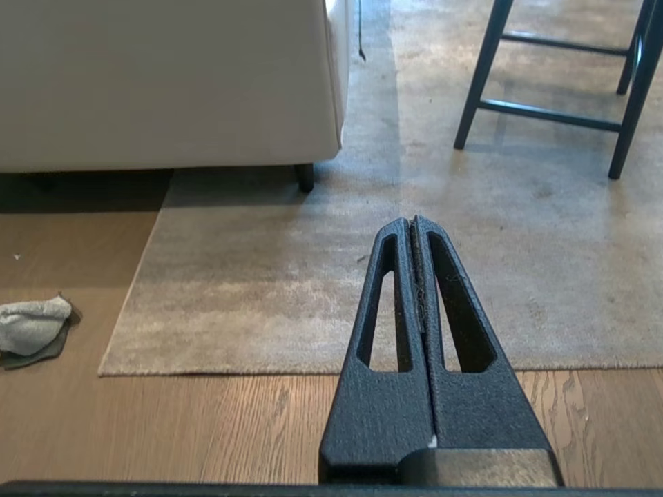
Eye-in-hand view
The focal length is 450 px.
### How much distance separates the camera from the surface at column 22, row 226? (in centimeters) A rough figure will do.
109 cm

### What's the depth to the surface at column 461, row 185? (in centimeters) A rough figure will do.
102 cm

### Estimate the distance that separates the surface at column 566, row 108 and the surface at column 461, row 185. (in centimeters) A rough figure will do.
43 cm

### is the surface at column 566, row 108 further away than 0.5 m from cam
Yes

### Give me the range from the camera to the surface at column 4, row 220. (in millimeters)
1109 mm

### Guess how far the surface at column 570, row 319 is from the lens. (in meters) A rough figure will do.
0.78 m

